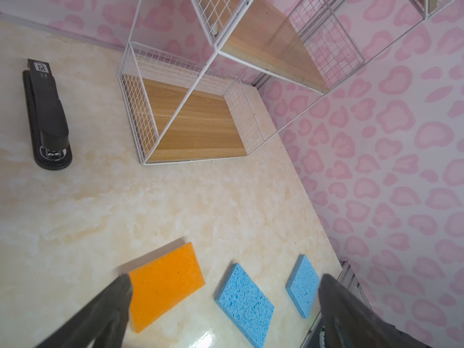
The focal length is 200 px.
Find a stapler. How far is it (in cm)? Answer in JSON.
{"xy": [46, 114], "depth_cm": 24.5}
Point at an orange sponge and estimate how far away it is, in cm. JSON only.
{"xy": [166, 280], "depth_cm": 29.2}
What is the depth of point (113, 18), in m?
0.41
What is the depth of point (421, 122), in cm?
52.9
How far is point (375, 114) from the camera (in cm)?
59.4
